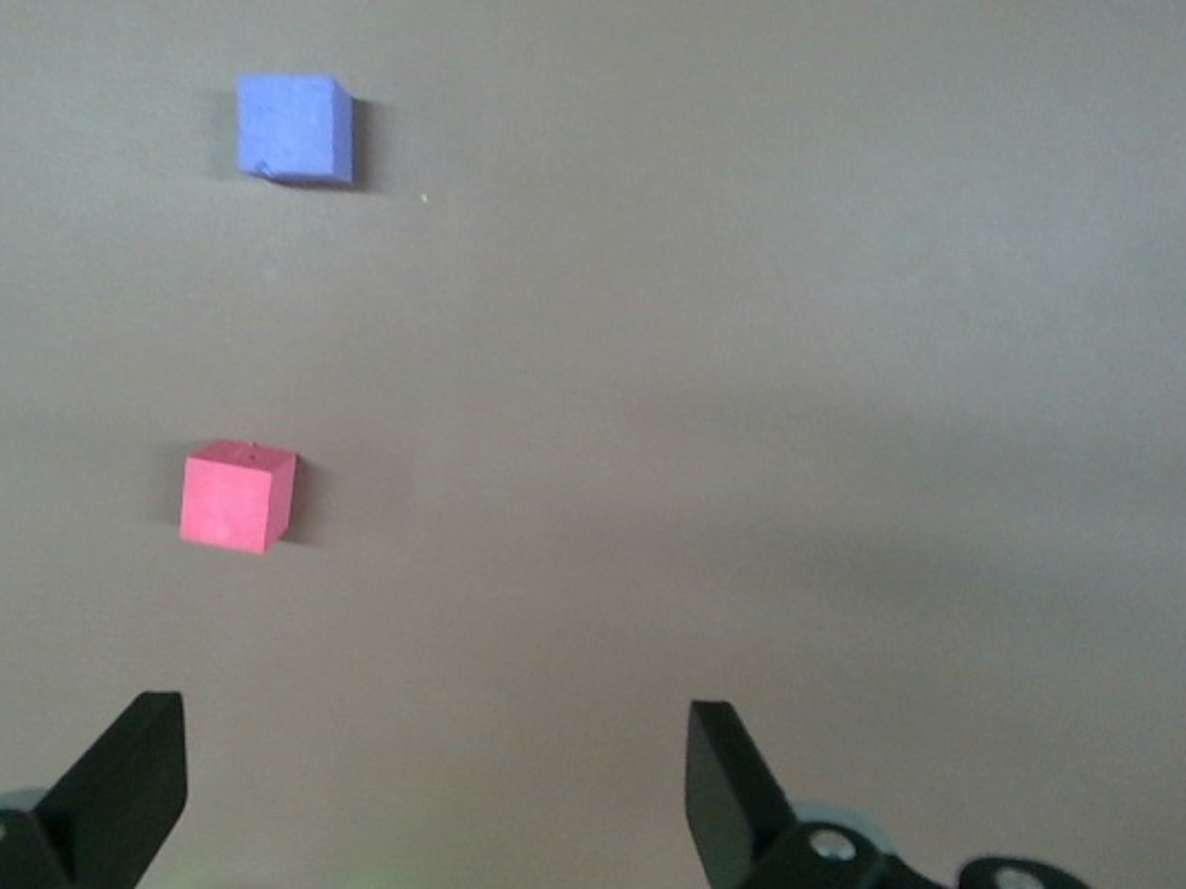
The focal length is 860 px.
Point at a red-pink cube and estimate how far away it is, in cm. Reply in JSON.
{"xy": [240, 500], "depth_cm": 57.9}
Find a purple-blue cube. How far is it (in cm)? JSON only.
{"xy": [295, 126], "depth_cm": 53.2}
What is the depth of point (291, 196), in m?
0.598
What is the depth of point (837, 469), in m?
0.612
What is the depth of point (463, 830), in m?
0.681
